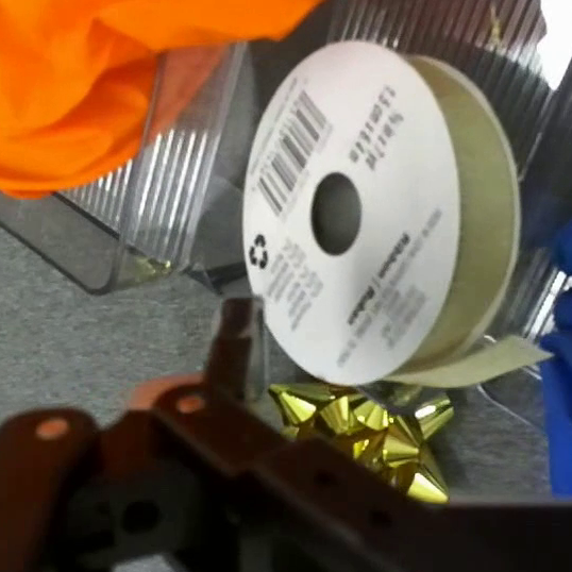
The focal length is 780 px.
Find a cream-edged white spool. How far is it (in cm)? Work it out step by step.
Pixel: (380, 220)
Edge pixels: (377, 46), (384, 378)
Span in pixels = √((384 - 377)² + (378 - 46)²) = 332 px
Physical span ≈ 7.2 cm
Distance from the camera = focal length × physical span / span in pixels = 780 × 7.2 / 332 = 16.9 cm
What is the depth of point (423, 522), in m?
0.08
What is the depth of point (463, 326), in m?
0.16
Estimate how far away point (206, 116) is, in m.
0.20
